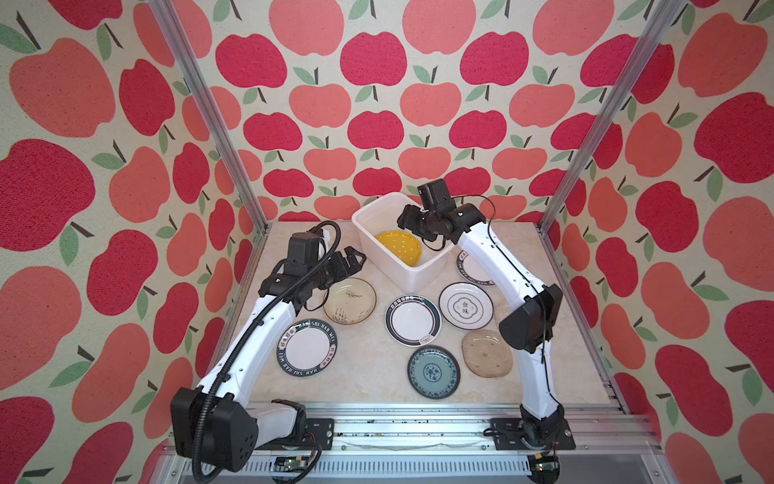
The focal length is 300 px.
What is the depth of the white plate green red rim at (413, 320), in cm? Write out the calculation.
Edge pixels: (413, 294), (413, 347)
True size ≈ 17.7 cm
Apparent size = 347 - 294 = 53 px
Distance = focal length * true size / apparent size = 300 * 17.7 / 53 = 100.2 cm
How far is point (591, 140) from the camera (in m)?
0.95
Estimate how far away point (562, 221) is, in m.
1.15
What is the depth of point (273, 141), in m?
0.99
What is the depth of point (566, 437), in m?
0.75
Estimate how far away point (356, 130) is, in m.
0.97
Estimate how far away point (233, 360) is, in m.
0.44
